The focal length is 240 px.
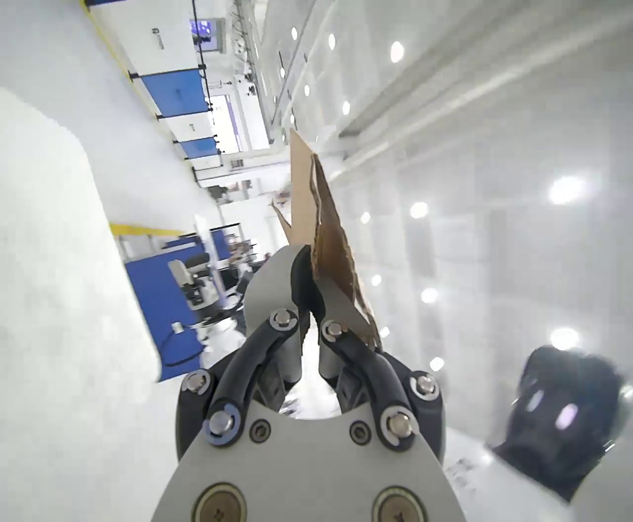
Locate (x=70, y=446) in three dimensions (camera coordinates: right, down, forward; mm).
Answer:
(-312, 234, 275)

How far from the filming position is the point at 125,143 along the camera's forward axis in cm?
263.3

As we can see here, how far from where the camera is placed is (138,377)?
0.486 m

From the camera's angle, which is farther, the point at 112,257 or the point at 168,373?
the point at 168,373

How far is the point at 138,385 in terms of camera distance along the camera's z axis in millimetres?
478

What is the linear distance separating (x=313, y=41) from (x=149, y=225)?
5141 mm

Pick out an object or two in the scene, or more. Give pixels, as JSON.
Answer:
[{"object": "carton", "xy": [326, 232]}]

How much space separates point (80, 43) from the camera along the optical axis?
1875 millimetres

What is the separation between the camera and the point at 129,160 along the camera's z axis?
2.661m

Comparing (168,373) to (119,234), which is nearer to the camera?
(168,373)

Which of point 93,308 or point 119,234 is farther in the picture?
point 119,234

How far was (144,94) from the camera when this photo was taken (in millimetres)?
3673

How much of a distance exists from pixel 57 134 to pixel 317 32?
619.0 centimetres

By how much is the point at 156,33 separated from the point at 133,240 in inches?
104.47

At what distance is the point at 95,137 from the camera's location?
1971 millimetres

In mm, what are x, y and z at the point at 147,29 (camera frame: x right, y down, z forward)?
(-1931, -2850, 2553)

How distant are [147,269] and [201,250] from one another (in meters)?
0.241

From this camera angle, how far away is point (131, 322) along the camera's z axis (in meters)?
0.524
